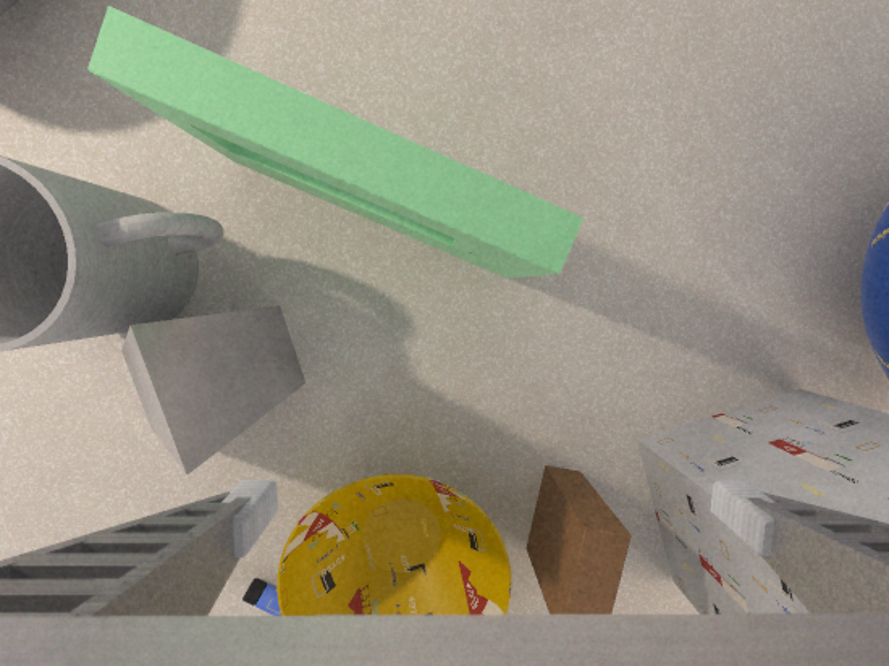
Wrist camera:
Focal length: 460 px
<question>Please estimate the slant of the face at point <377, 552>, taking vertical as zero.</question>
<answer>89 degrees.</answer>
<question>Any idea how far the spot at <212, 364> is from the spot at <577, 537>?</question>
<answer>18.8 centimetres.</answer>
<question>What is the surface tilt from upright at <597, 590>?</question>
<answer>90 degrees.</answer>
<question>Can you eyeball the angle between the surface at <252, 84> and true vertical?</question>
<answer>90 degrees.</answer>
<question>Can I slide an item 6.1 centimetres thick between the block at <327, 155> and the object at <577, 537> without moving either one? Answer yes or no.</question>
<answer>Yes.</answer>
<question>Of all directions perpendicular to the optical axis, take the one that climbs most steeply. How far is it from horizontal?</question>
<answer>6 degrees.</answer>
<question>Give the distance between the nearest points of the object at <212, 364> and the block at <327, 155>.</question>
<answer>6.9 centimetres.</answer>
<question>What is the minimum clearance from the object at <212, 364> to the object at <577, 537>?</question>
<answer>16.4 centimetres.</answer>
